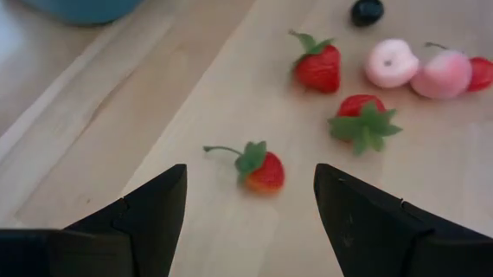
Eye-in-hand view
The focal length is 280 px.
nearest to the jaws — the strawberry at pixel <259, 166> or the pink ball at pixel <442, 81>?
=> the strawberry
How far is the dark cherry laterally from where the fingertips are?
=> right by 0.109 m
What side-to-side motion aligns the claw with the stem at pixel <208, 148>?
=> left by 0.018 m
How far away along the pointing direction is the dark cherry from the gripper fingertips?
=> ~0.147 m
Could you estimate how far the stem at pixel <208, 148> is from the camera?
=> ~0.187 m
Vertically, in the gripper's view, how far is the dark cherry from the jaws' center line?
=> up by 0.069 m
